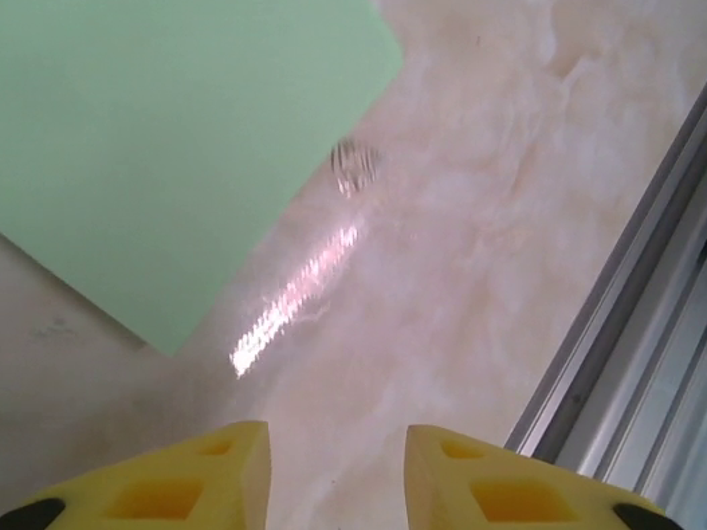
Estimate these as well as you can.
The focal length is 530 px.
Operator: Which would the camera see as farther away: point (246, 494) or point (290, 129)?
Robot: Point (290, 129).
Operator: Quick check: how far is point (541, 240) from point (290, 129)? Report lengths in centimeters.
Robot: Roughly 10.1 cm.
Operator: Which object lies further away from the lens, point (506, 232) or point (239, 260)?
Robot: Point (506, 232).
Operator: Point (234, 93) vs point (541, 240), which is nearer the lens?
Robot: Point (234, 93).
Operator: What is the depth value of point (79, 220)? Report lengths in centimeters.
Robot: Roughly 10.1 cm.
